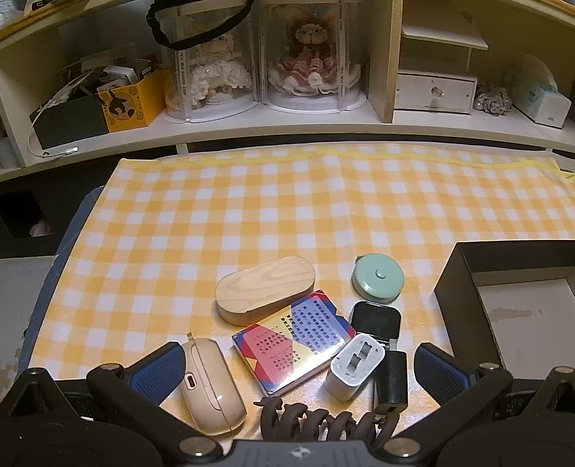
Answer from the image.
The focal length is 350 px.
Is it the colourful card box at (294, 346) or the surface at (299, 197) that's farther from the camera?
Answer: the surface at (299, 197)
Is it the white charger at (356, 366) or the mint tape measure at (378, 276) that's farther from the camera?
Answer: the mint tape measure
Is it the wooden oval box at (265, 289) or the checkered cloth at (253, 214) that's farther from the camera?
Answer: the checkered cloth
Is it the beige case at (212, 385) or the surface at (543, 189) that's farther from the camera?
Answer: the surface at (543, 189)
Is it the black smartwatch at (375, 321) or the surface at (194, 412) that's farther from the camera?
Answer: the black smartwatch at (375, 321)
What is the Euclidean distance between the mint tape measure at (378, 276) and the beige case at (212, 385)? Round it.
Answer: 18 centimetres
